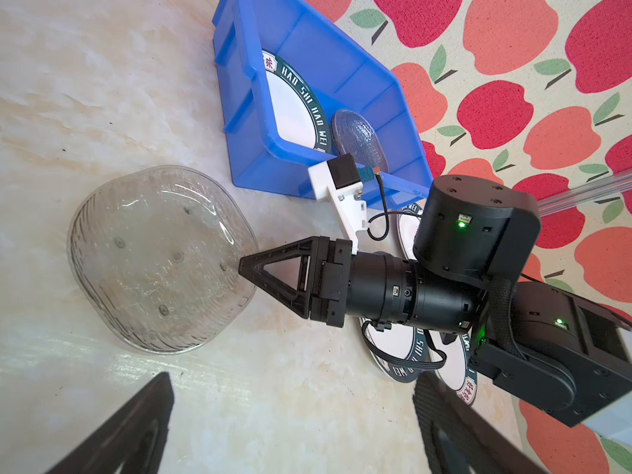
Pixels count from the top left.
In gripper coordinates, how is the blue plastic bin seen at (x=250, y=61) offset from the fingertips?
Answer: left by 1.5 in / up by 4.3 in / forward by 8.9 in
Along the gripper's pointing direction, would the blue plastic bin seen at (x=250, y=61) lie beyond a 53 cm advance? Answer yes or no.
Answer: no
